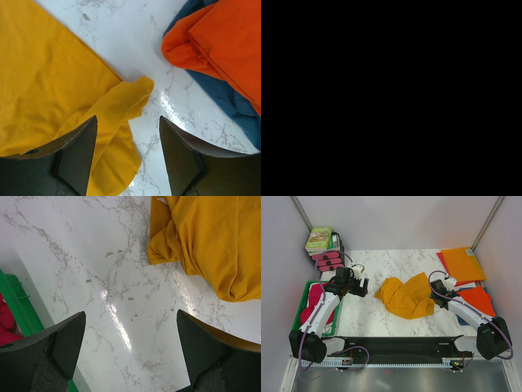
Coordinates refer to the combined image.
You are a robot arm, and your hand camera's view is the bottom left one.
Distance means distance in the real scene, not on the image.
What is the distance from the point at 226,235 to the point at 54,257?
11.25 inches

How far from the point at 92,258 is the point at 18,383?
0.255 meters

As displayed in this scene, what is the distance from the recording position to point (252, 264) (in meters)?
0.275

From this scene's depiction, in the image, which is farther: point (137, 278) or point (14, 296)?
point (137, 278)

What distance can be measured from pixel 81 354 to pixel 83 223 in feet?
0.813

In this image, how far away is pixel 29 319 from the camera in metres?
0.276

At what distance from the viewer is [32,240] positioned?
292 millimetres

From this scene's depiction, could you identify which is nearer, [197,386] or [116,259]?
[197,386]

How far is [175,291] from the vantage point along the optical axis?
0.309 meters

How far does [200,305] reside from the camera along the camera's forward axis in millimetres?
313

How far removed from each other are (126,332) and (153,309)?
6.7 centimetres

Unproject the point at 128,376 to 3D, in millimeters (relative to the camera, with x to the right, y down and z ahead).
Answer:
(-4, 167, 327)

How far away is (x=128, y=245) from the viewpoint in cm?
29.7

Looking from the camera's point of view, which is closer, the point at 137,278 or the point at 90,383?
the point at 137,278

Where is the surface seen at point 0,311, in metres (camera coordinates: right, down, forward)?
(-0.221, 0.030, 0.277)

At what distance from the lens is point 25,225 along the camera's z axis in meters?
0.289

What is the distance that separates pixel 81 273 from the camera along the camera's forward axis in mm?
301

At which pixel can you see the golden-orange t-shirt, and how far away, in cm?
(204,240), 23.3 cm
